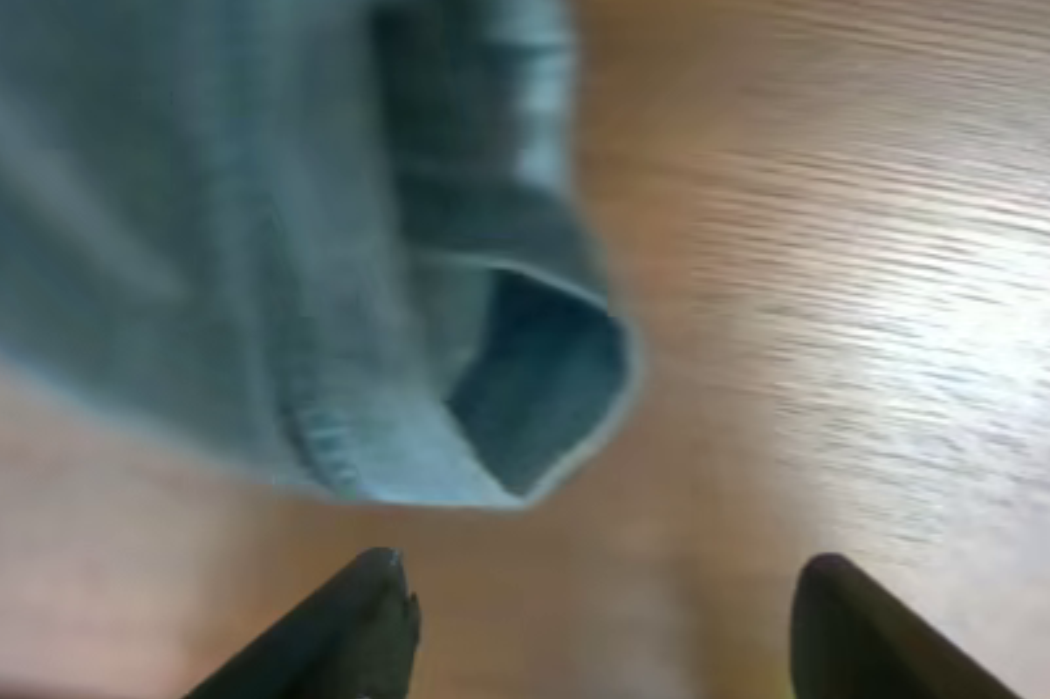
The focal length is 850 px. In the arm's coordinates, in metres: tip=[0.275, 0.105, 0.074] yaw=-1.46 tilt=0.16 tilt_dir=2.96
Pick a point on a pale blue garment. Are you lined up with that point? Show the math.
Pale blue garment: at (174, 37)
Where the gripper would land: (623, 222)
Offset right in the image ≈ -0.079 m
Offset up in the image ≈ 0.036 m
Image right, in the arm's axes = (cos(yaw), sin(yaw)) = (cos(-1.46), sin(-1.46)) = (0.111, -0.994)
Image up, in the arm's axes = (-sin(yaw), cos(yaw)) = (0.994, 0.111)
Move = offset right · image right + offset up · image up = -0.079 · (0.111, -0.994) + 0.036 · (0.994, 0.111) = (0.027, 0.083) m
New position = tip + move = (0.275, 0.105) + (0.027, 0.083) = (0.302, 0.188) m
Length of the move = √(0.027² + 0.083²) = 0.087 m
Lined up (within 0.02 m)? 0.087 ≥ 0.02, so no
